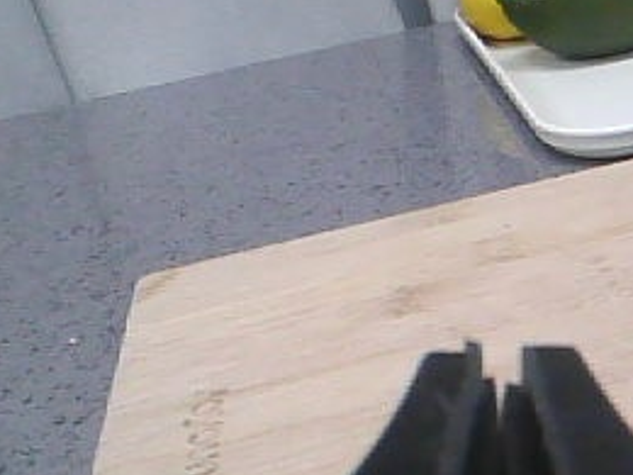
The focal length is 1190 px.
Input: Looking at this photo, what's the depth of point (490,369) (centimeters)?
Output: 28.5
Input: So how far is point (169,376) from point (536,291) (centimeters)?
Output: 9.8
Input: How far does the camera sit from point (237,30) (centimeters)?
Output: 68.0
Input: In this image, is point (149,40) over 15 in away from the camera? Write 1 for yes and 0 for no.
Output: 1
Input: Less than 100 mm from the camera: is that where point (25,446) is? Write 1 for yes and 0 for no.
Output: 0
